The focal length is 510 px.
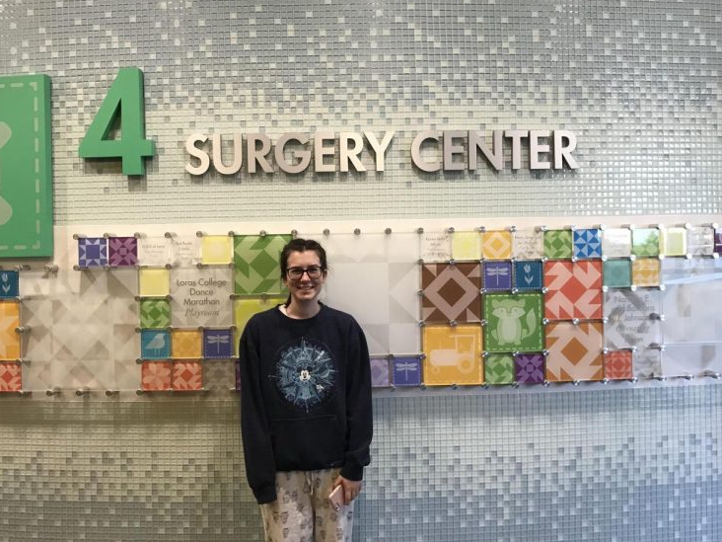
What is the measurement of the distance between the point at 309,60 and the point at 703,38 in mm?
1816

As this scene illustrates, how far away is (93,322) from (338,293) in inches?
43.3

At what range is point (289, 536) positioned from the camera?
1913 mm

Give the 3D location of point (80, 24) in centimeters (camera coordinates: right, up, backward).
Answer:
(-126, 110, -225)

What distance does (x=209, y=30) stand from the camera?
2237mm

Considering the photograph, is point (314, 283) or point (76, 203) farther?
point (76, 203)

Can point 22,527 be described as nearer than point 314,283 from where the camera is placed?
No

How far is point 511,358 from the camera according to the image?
2.29m

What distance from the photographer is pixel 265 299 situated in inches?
88.0

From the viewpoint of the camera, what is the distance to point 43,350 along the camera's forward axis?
90.1 inches

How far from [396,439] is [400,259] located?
806 millimetres

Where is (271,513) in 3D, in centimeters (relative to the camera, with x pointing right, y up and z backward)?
(-33, -90, -193)

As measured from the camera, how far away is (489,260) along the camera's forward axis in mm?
2276

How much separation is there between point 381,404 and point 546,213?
113 centimetres

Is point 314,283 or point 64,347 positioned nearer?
point 314,283

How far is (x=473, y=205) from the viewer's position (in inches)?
90.5

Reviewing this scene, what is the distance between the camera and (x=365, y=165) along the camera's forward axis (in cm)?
227

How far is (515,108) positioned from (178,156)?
5.00 feet

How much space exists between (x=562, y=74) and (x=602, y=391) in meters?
1.44

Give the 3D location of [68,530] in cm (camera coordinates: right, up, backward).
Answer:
(-132, -117, -232)

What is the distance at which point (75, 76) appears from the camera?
225 centimetres
